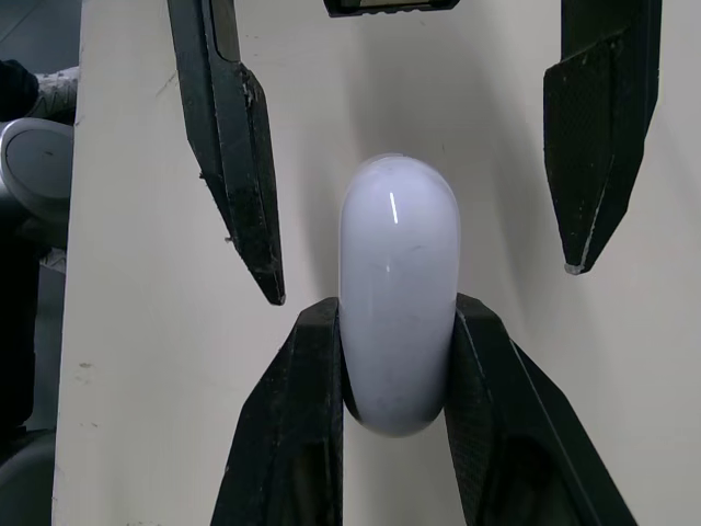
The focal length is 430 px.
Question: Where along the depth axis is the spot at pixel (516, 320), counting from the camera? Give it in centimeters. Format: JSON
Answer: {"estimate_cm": 17.2}

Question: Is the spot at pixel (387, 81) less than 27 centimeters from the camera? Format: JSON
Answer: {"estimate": true}

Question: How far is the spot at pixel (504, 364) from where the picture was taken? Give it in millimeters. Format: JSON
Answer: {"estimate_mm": 66}

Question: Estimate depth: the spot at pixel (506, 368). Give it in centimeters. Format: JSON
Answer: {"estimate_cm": 6.6}

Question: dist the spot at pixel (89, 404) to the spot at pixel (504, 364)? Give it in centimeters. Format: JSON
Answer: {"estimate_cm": 16.5}

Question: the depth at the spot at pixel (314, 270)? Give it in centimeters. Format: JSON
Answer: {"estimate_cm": 17.6}

